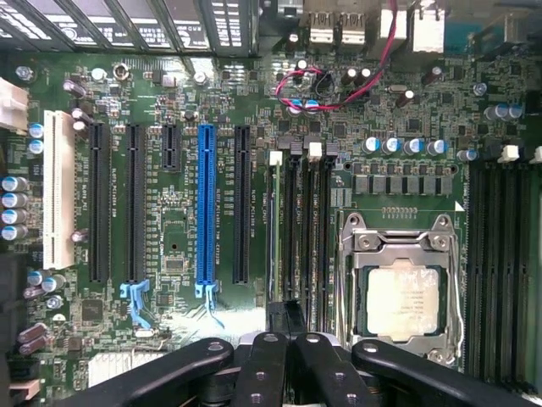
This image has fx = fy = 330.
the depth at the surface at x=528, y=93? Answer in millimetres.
207 millimetres
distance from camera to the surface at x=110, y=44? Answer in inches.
7.3 inches
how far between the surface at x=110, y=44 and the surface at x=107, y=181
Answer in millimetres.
76 millimetres
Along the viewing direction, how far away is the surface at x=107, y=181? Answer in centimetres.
19.1 centimetres
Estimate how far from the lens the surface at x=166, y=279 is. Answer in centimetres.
19.7 centimetres
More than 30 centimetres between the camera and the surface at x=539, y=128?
No
